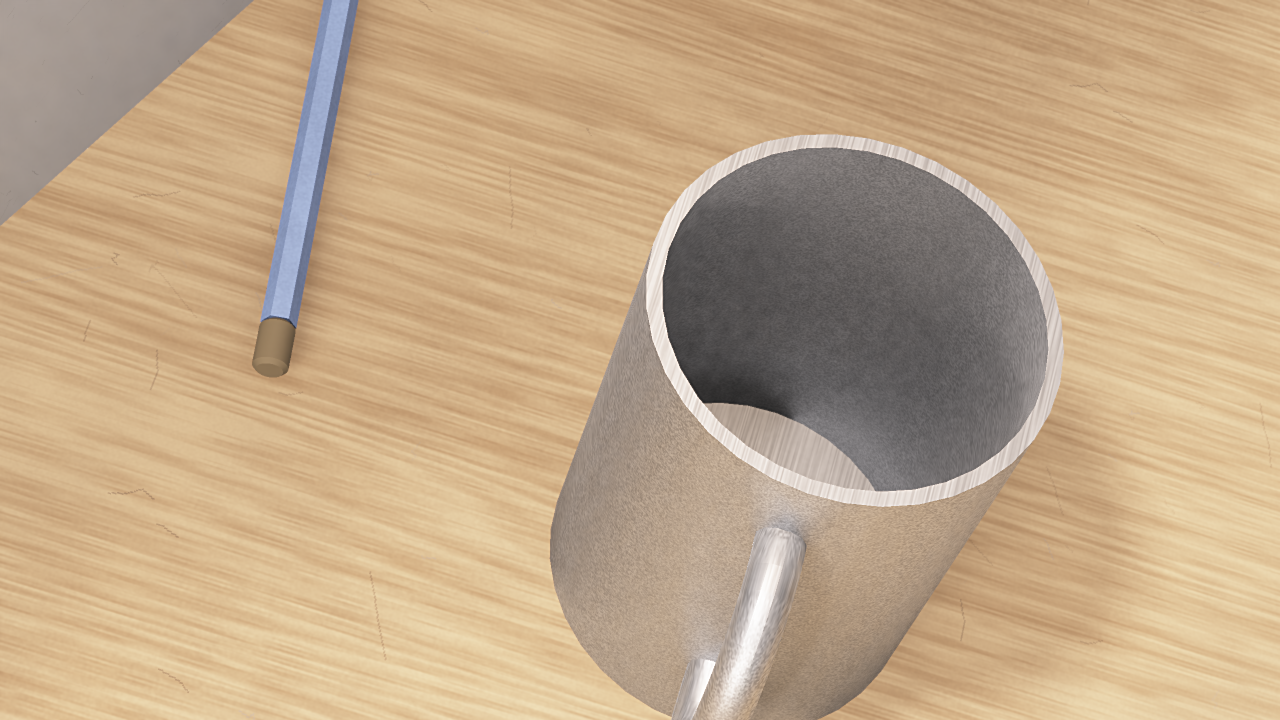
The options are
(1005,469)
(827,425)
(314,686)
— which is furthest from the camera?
(827,425)

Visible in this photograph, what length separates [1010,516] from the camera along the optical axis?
0.643 m

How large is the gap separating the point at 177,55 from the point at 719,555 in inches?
7.67

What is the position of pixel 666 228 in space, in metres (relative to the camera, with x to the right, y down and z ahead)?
(0.005, -0.024, 0.534)

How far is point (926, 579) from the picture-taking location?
55.9 centimetres

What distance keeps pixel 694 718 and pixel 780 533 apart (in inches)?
1.47

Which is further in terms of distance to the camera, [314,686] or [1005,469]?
[314,686]

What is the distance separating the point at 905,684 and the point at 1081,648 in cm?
4.2

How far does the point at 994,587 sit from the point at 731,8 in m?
0.160

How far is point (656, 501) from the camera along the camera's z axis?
545mm

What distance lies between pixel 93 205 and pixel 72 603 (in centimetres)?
9.6

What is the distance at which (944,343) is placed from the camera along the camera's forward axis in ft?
1.917

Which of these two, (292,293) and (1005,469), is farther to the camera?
(292,293)

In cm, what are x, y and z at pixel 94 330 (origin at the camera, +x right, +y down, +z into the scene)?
(-11.7, -0.6, 62.1)

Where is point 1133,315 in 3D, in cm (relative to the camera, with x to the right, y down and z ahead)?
(11.6, -1.0, 67.6)

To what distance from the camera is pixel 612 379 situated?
555 millimetres

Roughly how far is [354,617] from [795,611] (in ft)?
0.332

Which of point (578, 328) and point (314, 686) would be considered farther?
point (578, 328)

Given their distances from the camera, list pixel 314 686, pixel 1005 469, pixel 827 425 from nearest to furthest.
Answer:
pixel 1005 469 → pixel 314 686 → pixel 827 425

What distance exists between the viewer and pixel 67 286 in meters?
0.625

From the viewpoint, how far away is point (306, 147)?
2.119 feet

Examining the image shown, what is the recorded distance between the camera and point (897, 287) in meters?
0.584

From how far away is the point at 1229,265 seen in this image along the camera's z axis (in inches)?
27.12
